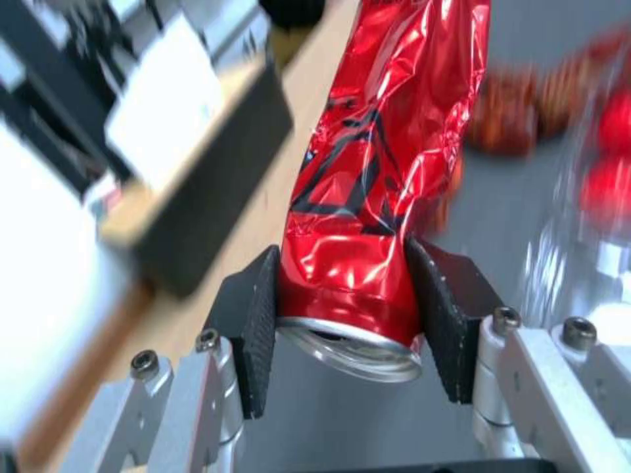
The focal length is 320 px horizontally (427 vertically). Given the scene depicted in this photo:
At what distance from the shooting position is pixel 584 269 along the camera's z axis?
0.186 metres

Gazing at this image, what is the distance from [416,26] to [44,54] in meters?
0.477

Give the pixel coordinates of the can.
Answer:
[374,165]

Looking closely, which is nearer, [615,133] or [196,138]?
[615,133]

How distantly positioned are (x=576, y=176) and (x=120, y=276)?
413 mm

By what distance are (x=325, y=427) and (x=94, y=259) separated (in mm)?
263

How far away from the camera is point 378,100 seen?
0.428ft

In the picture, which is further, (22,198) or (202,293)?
(202,293)

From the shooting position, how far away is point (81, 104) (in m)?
0.440

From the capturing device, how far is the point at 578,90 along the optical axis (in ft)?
0.796

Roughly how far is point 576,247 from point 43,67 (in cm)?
56.8

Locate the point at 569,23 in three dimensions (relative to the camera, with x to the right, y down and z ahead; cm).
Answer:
(26.5, -17.1, 32.9)

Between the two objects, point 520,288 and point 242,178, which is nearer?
point 520,288

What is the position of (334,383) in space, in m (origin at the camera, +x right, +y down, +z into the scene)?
(0.014, 0.079, 0.234)

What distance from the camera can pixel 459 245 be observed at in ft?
0.798

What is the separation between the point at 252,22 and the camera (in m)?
2.670

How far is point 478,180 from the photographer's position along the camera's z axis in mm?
263

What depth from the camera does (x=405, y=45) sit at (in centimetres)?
13.5
